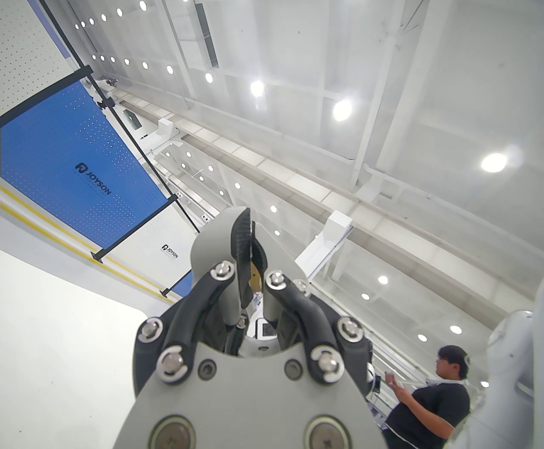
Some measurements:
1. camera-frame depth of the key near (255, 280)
The camera is 13.7 cm from the key near (255, 280).
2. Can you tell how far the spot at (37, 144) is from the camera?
Roughly 124.0 cm.
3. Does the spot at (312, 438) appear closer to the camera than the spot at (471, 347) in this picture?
Yep.
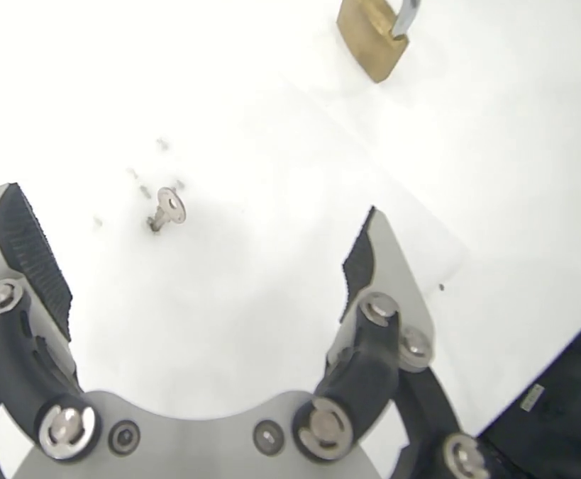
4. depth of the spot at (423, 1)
The camera is 19.6 cm from the spot at (423, 1).
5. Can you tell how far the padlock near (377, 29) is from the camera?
Roughly 15.8 cm.
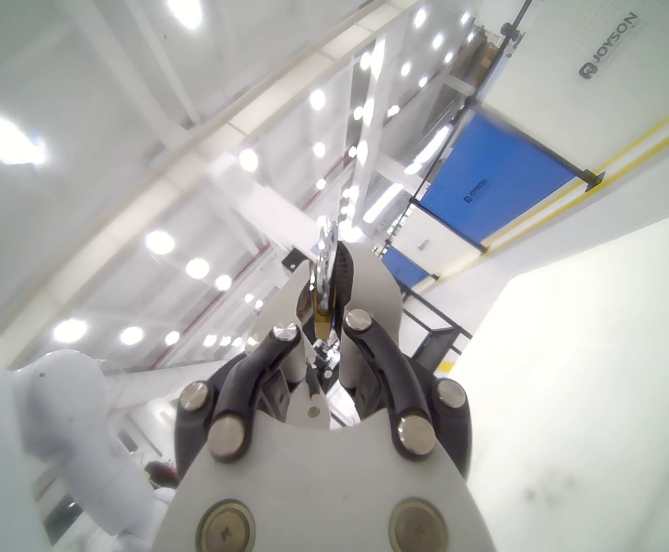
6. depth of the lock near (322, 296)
The camera is 11.3 cm from the lock near (322, 296).
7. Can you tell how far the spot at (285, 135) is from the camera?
Roughly 393.7 cm.
